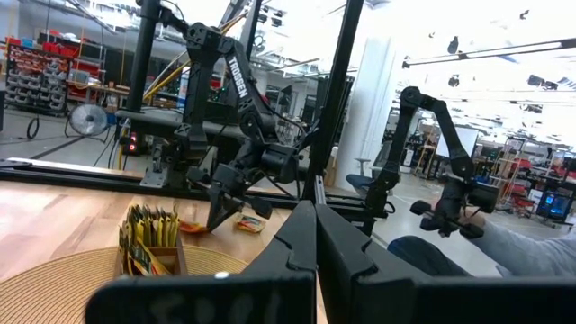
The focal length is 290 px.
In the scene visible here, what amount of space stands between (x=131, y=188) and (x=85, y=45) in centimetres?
452.0

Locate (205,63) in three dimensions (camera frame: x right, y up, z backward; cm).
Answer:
(-19.4, 23.0, -66.3)

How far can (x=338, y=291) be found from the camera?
7.2 cm

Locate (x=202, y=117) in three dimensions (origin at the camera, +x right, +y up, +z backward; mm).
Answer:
(-210, 111, -690)

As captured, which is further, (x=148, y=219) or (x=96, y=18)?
(x=96, y=18)

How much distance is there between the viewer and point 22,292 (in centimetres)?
29.5

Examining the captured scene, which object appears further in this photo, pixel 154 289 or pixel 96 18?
pixel 96 18

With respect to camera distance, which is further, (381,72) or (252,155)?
(381,72)

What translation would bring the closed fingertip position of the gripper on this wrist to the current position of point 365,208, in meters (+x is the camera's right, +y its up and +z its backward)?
(0.212, -0.111, -0.748)

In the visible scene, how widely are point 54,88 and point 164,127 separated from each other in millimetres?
4000

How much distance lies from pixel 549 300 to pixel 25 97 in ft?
16.75

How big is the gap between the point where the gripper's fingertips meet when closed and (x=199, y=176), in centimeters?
53.3

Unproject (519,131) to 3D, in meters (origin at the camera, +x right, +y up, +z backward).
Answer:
(3.585, 0.508, -4.507)

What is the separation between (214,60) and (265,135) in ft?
0.79

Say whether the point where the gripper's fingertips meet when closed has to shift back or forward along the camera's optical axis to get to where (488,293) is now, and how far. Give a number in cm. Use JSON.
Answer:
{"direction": "back", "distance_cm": 7.2}

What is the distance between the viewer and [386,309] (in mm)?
48

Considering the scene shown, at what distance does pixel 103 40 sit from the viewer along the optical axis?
13.378 ft

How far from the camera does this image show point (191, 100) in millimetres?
674

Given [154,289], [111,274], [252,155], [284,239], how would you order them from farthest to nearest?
[252,155]
[111,274]
[284,239]
[154,289]

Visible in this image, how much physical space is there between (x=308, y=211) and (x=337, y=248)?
0.081ft

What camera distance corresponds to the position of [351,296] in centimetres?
6.4

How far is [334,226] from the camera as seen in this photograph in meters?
0.08

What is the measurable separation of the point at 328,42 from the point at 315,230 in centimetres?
481.1

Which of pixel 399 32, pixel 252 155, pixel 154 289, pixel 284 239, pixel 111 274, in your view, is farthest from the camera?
pixel 399 32

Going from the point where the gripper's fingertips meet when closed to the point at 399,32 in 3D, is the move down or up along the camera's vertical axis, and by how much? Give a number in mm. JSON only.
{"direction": "up", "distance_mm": 1651}

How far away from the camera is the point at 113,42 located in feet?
13.54

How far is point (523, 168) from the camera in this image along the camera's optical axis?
4479 millimetres
